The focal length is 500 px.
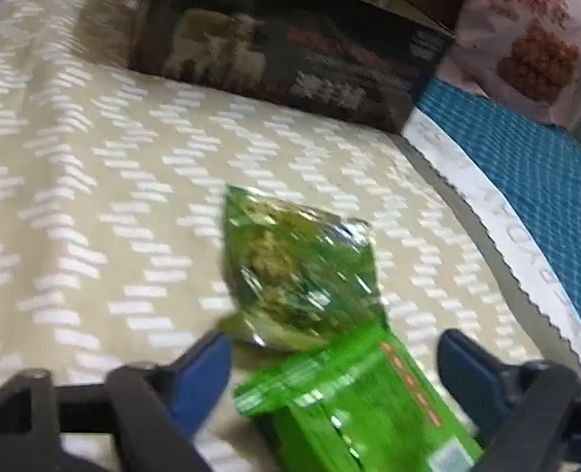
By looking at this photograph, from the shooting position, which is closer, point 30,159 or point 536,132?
point 30,159

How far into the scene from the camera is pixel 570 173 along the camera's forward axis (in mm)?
434

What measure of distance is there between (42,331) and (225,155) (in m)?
0.14

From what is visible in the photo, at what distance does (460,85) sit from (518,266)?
11.02 inches

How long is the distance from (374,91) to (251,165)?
12.5 cm

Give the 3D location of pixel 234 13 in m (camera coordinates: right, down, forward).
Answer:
(-0.034, -0.128, 0.267)

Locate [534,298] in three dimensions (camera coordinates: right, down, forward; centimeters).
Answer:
(14.1, 3.7, 26.4)

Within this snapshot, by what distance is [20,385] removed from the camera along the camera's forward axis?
0.08 m

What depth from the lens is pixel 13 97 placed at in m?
0.21

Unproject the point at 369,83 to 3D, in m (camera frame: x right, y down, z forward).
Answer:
(0.052, -0.103, 0.323)

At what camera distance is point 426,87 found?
33.8 centimetres

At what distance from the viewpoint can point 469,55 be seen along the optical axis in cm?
48.0

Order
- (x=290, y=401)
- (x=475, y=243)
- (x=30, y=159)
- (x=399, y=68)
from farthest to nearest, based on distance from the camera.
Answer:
1. (x=399, y=68)
2. (x=475, y=243)
3. (x=30, y=159)
4. (x=290, y=401)

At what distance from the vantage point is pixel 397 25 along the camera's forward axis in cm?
29.6

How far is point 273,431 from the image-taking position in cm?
14.4

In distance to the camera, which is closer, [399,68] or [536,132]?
[399,68]

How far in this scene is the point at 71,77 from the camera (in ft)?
0.78

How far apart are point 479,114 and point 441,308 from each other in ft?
0.90

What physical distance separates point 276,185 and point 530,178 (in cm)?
26.2

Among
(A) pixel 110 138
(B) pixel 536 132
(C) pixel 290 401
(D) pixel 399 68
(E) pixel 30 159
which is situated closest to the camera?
(C) pixel 290 401

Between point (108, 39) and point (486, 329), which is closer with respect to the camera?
point (486, 329)

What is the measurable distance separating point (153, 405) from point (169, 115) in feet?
0.67

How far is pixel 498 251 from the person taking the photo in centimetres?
28.4
